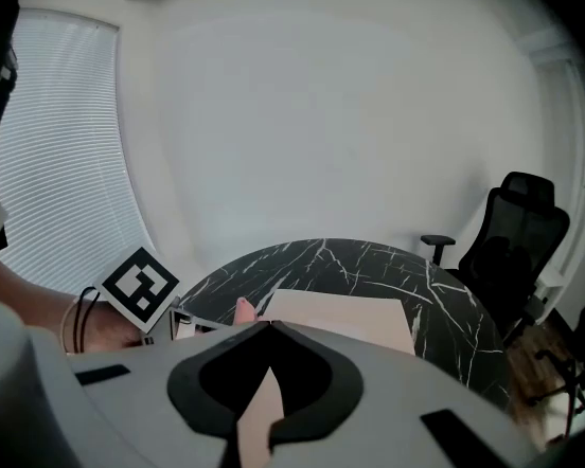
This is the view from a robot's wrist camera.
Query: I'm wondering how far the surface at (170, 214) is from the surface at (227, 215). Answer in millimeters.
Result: About 438 millimeters apart.
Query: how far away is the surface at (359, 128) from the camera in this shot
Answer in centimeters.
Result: I'd say 68.5 centimeters.
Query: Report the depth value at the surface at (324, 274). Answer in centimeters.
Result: Around 44.7 centimeters.
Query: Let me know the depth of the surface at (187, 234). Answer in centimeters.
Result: Roughly 107.5 centimeters from the viewpoint.
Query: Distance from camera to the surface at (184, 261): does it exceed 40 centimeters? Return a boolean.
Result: true
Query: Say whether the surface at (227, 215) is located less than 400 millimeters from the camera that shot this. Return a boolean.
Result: false
